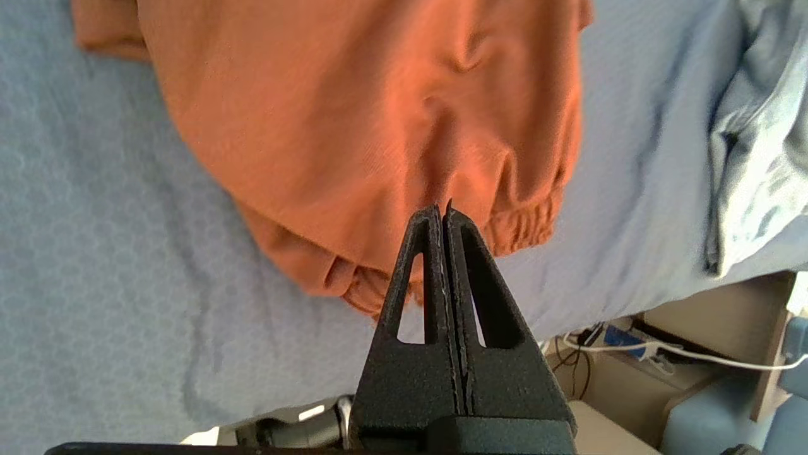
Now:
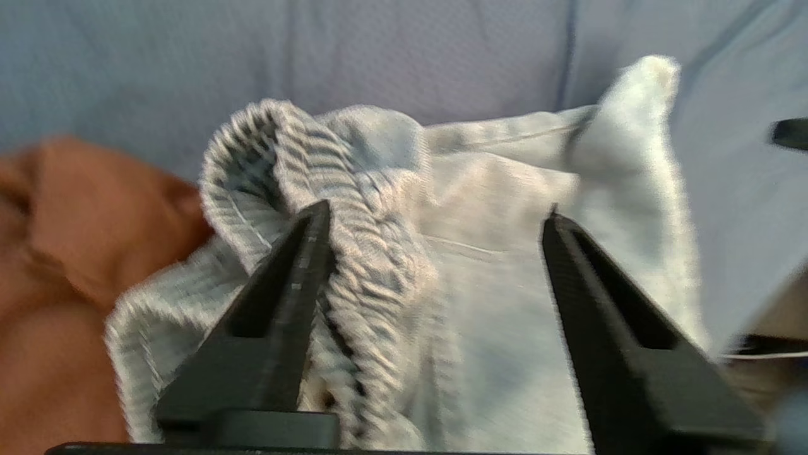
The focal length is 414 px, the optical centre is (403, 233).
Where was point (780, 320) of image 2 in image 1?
[718, 337]
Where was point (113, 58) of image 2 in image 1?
out of view
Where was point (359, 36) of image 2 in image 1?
out of view
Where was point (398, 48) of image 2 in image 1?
out of view
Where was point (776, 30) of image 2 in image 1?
out of view
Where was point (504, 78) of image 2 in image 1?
out of view
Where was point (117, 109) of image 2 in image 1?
out of view
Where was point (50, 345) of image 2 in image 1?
out of view
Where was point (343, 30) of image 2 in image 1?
out of view
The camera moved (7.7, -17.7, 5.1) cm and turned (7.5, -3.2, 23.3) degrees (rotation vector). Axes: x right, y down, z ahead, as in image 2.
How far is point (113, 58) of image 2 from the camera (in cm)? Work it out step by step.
Same point in image 1: out of view, so can't triangulate
Depth by eye ≈ 17.2 cm
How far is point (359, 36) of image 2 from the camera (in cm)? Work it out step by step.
Same point in image 1: out of view, so can't triangulate
Depth by eye ≈ 23.3 cm
